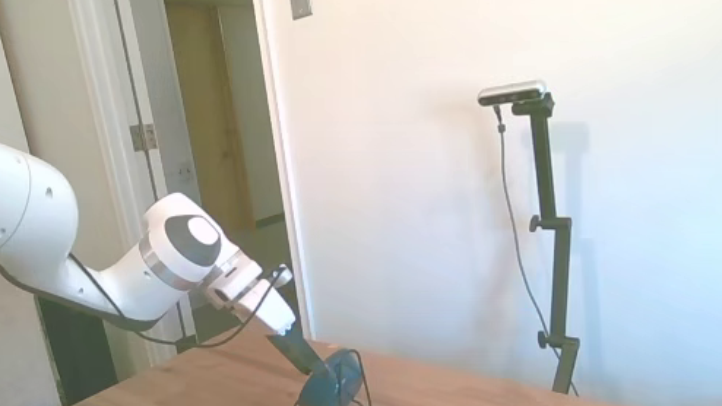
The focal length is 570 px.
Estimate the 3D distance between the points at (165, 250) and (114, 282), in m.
0.09
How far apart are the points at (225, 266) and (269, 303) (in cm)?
9.5
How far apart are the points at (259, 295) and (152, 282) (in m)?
0.14
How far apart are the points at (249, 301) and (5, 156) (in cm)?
35.6
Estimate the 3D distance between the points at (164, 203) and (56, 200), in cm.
25.9
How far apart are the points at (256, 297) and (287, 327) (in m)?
0.07
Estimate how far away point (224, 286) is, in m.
0.80
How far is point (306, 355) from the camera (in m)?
0.85
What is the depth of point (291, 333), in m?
0.84
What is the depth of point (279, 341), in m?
0.93
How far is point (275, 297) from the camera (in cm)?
79.8
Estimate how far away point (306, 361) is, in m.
0.85
